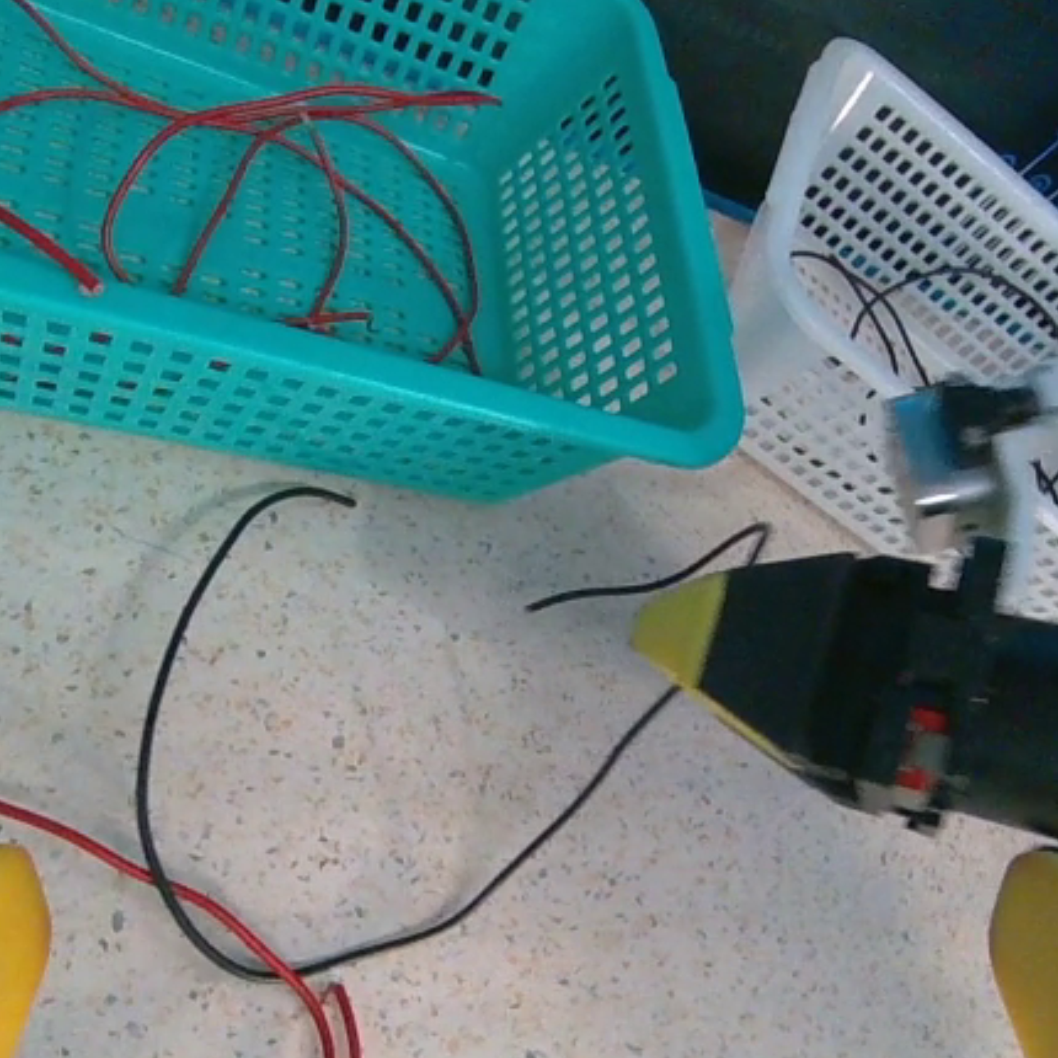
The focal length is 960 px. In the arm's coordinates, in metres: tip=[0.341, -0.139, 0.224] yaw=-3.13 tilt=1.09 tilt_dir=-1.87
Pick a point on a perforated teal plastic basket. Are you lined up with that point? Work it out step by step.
Perforated teal plastic basket: at (604, 333)
Spot straight below the gripper: (113, 1033)
Error right in the picture ≈ 0.122 m
Error up in the picture ≈ 0.249 m
Picture right, in the arm's axes = (cos(yaw), sin(yaw)) = (cos(-3.13), sin(-3.13)) = (-1.000, -0.012)
Picture up, in the arm's axes = (-sin(yaw), cos(yaw)) = (0.012, -1.000)
Move = error right × picture right + error up × picture up = 0.122 × (-1.000, -0.012) + 0.249 × (0.012, -1.000) = (-0.119, -0.250) m
Goal = tip + move = (0.341, -0.139) + (-0.119, -0.250) = (0.222, -0.389) m
Length of the move = √((-0.119)² + (-0.250)²) = 0.277 m
Lined up (within 0.02 m)? 0.277 ≥ 0.02, so no
